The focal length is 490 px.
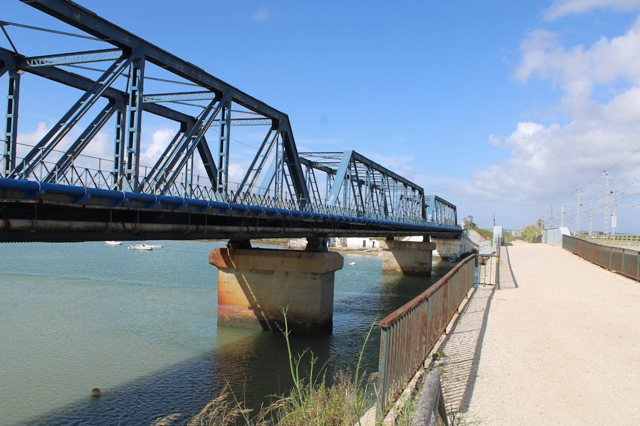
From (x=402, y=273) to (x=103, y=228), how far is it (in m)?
45.2

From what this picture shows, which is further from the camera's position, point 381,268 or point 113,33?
point 381,268

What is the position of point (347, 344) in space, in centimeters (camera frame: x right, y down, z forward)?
(112, 544, 2041)

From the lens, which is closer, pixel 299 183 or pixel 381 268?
pixel 299 183

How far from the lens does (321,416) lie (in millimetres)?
6267

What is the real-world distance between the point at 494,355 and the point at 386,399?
4151mm

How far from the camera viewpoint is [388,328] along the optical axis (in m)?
5.91

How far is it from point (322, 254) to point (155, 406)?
36.6ft

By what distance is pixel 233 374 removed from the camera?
52.2 feet

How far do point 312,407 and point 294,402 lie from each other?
11.1 inches

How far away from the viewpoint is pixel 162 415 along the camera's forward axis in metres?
12.3

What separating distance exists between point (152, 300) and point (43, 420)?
55.0 ft

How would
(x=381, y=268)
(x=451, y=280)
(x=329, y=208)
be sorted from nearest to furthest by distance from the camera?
(x=451, y=280), (x=329, y=208), (x=381, y=268)

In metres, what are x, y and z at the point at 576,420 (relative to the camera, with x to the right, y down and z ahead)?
(3.27, 2.66, 6.33)

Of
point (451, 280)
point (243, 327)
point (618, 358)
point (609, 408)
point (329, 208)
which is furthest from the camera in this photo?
point (329, 208)

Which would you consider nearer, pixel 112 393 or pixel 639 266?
pixel 112 393

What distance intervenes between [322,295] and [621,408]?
51.8 feet

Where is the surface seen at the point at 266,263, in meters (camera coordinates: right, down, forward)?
(-2.45, 2.35, 22.64)

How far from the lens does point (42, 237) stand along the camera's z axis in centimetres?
1107

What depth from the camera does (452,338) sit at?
35.1 ft

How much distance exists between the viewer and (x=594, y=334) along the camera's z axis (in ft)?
38.4

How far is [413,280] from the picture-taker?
164 feet

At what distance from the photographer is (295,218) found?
2119 centimetres
